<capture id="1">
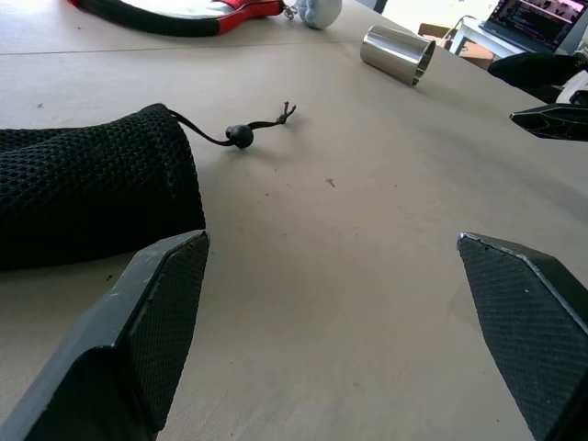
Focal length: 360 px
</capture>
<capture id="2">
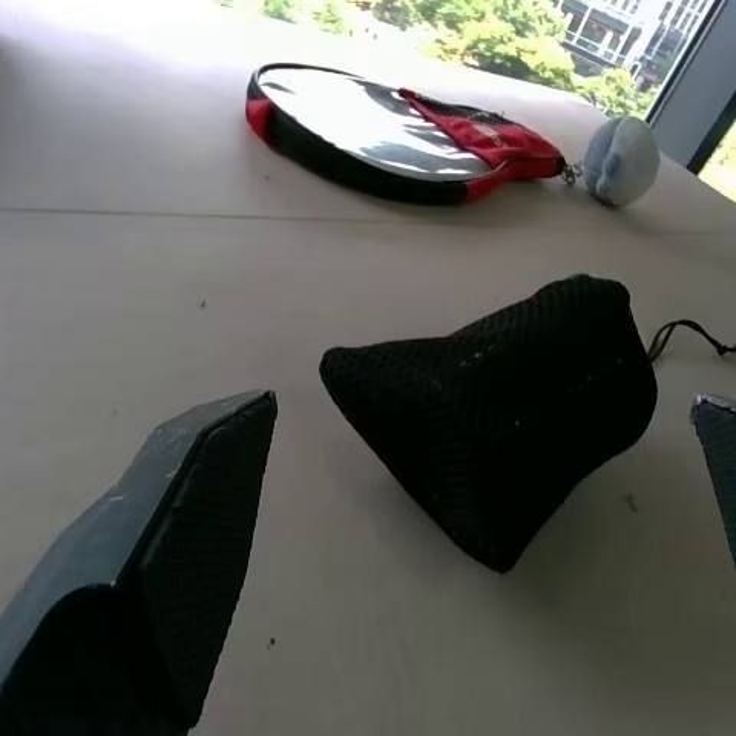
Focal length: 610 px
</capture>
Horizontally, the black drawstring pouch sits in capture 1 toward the left.
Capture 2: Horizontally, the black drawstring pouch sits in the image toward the right.
